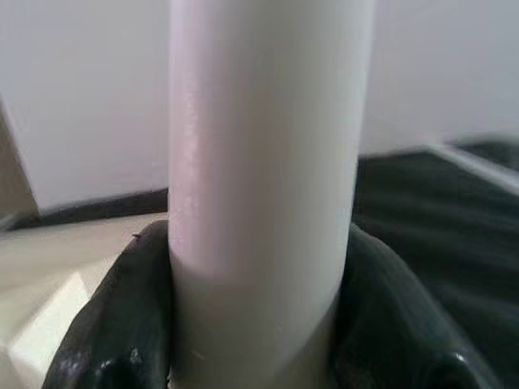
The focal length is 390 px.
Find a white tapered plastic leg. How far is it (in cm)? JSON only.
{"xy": [271, 53], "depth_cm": 5.7}
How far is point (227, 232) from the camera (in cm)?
6.2
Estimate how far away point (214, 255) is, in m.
0.064
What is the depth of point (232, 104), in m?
0.059
